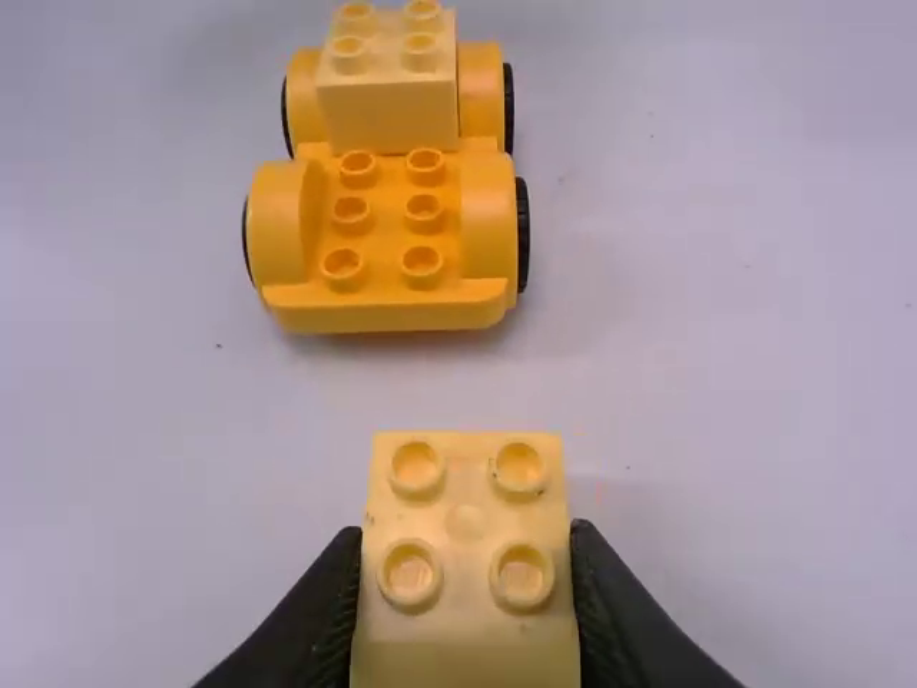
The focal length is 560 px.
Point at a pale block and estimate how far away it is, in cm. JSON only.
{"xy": [466, 645], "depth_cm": 7.7}
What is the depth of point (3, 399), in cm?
12.7
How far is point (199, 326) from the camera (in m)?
0.137
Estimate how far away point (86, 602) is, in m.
0.102
